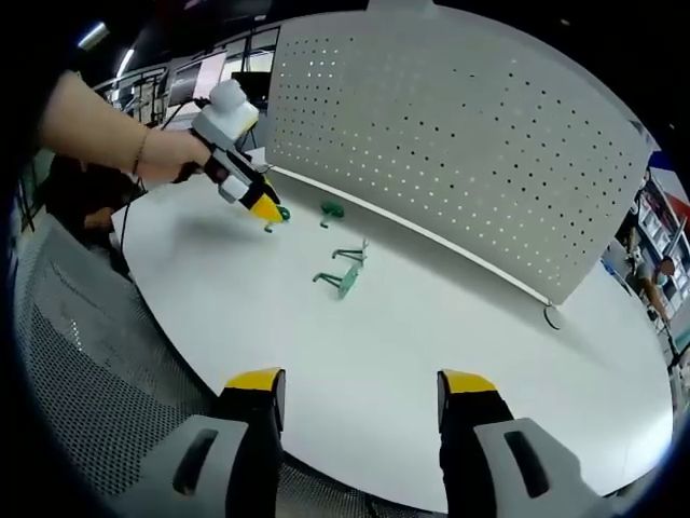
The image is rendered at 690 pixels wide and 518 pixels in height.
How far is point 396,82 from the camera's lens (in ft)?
0.854

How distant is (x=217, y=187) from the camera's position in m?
0.390

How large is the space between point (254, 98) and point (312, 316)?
2.987 metres

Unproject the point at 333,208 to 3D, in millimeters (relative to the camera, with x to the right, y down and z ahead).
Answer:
(-39, -91, 363)

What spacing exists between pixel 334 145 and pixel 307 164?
8.1 cm

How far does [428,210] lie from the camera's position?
35.7 centimetres

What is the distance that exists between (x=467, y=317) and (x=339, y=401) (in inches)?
7.38

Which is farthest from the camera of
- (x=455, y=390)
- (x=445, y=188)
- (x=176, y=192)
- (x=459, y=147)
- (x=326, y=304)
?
(x=176, y=192)

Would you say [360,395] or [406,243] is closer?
[360,395]

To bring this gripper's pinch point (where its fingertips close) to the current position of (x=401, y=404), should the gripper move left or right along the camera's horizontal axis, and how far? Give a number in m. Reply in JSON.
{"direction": "right", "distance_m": 0.028}

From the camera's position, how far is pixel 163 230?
268 millimetres

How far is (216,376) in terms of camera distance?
0.155 metres

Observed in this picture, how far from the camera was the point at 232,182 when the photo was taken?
9.00 inches

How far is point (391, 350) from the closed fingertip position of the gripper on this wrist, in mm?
93

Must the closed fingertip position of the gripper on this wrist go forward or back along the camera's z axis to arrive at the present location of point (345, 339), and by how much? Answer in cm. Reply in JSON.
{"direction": "forward", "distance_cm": 8.6}

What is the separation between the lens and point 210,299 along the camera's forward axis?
0.689 feet

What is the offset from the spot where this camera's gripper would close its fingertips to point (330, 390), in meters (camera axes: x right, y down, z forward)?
(-0.035, 0.052, 0.046)

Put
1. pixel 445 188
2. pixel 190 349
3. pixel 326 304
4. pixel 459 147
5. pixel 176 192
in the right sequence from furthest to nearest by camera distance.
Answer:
pixel 176 192, pixel 445 188, pixel 459 147, pixel 326 304, pixel 190 349

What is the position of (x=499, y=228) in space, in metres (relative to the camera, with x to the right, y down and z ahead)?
(0.223, -0.057, 0.305)

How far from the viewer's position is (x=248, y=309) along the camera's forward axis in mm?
214

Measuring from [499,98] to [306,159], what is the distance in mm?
370

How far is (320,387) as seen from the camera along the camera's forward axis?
0.567ft

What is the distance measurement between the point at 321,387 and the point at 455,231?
30.6 cm

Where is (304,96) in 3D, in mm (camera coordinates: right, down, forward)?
(-102, -322, 341)

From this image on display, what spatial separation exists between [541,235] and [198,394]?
1.550 feet

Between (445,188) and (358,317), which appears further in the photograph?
(445,188)
